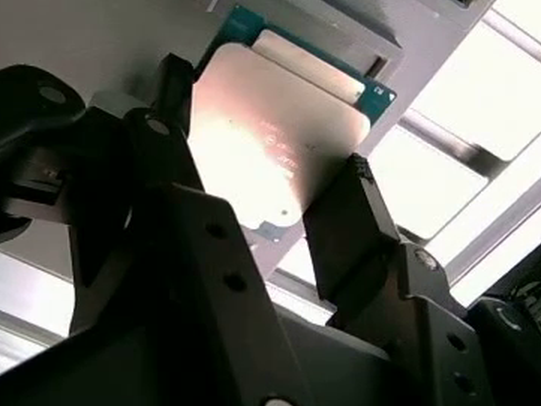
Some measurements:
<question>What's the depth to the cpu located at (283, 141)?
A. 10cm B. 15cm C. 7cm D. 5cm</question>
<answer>B. 15cm</answer>
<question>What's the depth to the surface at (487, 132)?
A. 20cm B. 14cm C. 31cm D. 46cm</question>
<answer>A. 20cm</answer>
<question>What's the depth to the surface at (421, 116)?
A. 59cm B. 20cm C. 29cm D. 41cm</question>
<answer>B. 20cm</answer>
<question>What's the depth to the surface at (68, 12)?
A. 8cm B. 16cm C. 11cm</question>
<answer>B. 16cm</answer>
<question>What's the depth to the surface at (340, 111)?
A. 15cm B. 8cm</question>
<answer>A. 15cm</answer>
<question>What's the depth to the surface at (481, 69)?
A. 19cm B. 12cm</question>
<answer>A. 19cm</answer>
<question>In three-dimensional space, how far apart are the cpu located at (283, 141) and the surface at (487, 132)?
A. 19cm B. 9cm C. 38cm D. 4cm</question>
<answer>B. 9cm</answer>
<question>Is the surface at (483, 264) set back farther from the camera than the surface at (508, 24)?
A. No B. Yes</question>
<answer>B. Yes</answer>
